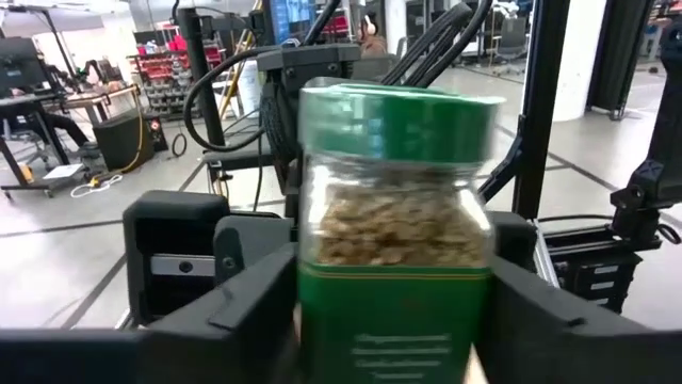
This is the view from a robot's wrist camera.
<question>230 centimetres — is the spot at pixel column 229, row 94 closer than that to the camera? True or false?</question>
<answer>true</answer>
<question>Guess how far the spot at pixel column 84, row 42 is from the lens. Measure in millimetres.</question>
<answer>approximately 4654 millimetres</answer>
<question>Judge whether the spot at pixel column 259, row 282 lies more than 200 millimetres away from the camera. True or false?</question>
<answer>false</answer>
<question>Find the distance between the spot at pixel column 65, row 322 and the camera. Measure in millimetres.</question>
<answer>approximately 2002 millimetres</answer>
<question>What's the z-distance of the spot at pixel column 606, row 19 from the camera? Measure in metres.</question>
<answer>approximately 3.740 metres</answer>
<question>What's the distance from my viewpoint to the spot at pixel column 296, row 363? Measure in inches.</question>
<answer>approximately 3.6 inches</answer>
